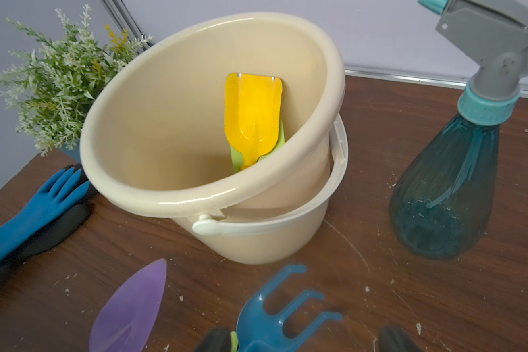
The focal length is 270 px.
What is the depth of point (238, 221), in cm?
20.1
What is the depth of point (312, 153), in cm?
19.9
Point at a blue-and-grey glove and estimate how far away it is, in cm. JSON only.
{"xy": [27, 220], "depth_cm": 41.2}
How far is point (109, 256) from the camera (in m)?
0.38
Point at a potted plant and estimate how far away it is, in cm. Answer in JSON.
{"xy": [60, 82], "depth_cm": 29.3}
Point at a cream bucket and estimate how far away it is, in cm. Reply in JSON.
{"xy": [152, 194], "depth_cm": 17.8}
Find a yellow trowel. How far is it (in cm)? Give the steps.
Location: (252, 119)
Endpoints: (224, 123), (281, 121)
Span in the image = √((281 − 224)² + (123 − 121)²) = 57 px
Actual span ≈ 7.2 cm
Depth = focal length × actual span ÷ span in the image = 270 × 7.2 ÷ 57 = 34.1 cm
